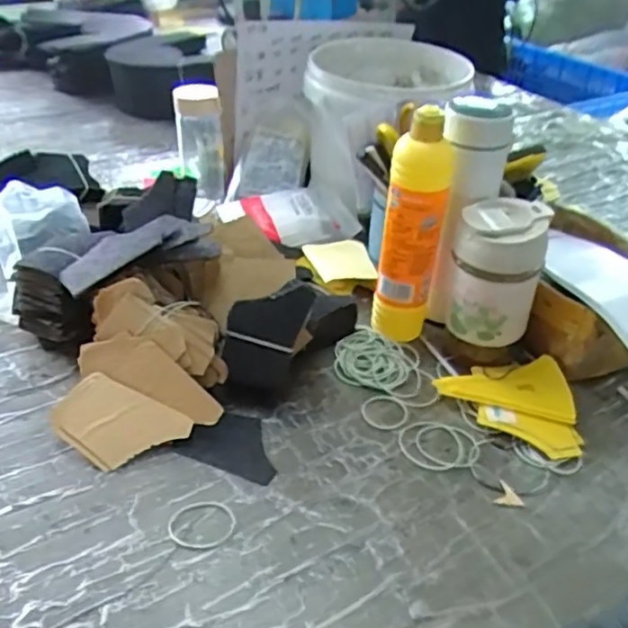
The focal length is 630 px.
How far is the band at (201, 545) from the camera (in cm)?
47.4
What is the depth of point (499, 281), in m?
0.56
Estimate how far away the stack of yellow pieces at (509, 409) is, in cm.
57.8
